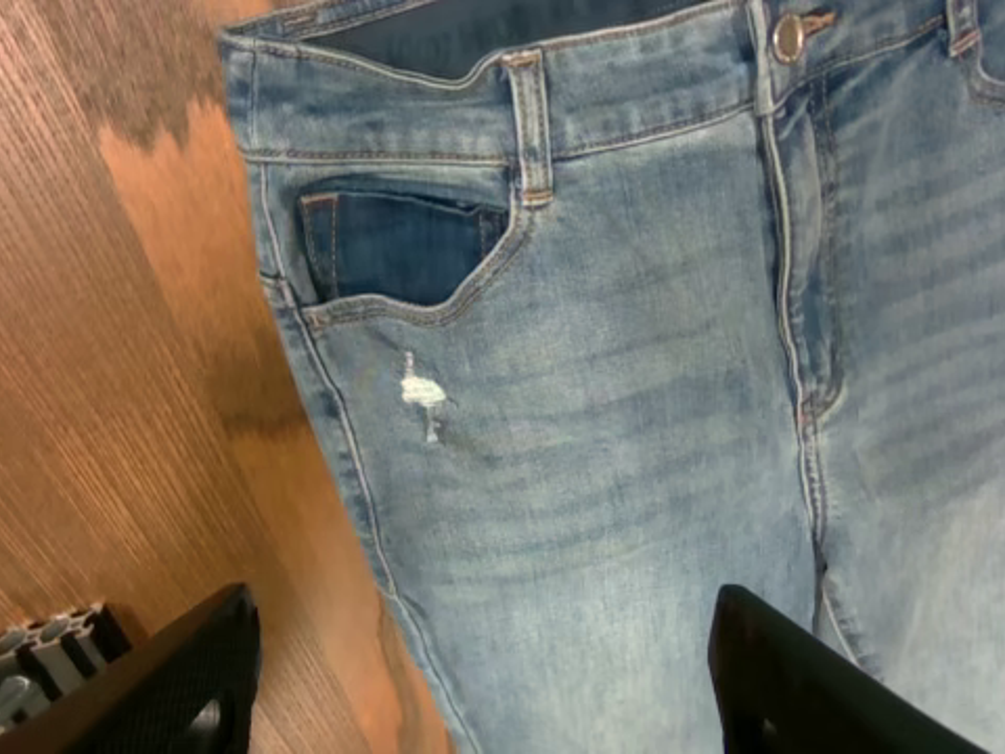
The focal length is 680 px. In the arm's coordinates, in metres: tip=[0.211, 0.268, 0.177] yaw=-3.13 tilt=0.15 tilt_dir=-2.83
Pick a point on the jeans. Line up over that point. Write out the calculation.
Jeans: pixel (710, 254)
Spot straight below the gripper: (421, 271)
Gap right in the image ≈ 0.121 m
Gap up in the image ≈ 0.004 m
Image right, in the arm's axes = (cos(yaw), sin(yaw)) = (cos(-3.13), sin(-3.13)) = (-1.000, -0.012)
Image up, in the arm's axes = (-sin(yaw), cos(yaw)) = (0.012, -1.000)
Move = gap right × image right + gap up × image up = 0.121 × (-1.000, -0.012) + 0.004 × (0.012, -1.000) = (-0.121, -0.005) m
Goal = tip + move = (0.211, 0.268) + (-0.121, -0.005) = (0.090, 0.263) m
Distance to move = √((-0.121)² + (-0.005)²) = 0.121 m
Lined up before the move (within 0.02 m)? 0.121 ≥ 0.02, so no
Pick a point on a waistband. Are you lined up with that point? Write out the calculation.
Waistband: pixel (654, 76)
Spot straight below the gripper: (421, 271)
Gap right in the image ≈ 0.089 m
Gap up in the image ≈ 0.072 m
Image right, in the arm's axes = (cos(yaw), sin(yaw)) = (cos(-3.13), sin(-3.13)) = (-1.000, -0.012)
Image up, in the arm's axes = (-sin(yaw), cos(yaw)) = (0.012, -1.000)
Move = gap right × image right + gap up × image up = 0.089 × (-1.000, -0.012) + 0.072 × (0.012, -1.000) = (-0.088, -0.073) m
Goal = tip + move = (0.211, 0.268) + (-0.088, -0.073) = (0.123, 0.195) m
Distance to move = √((-0.088)² + (-0.073)²) = 0.114 m
Lined up (within 0.02 m)? 0.114 ≥ 0.02, so no
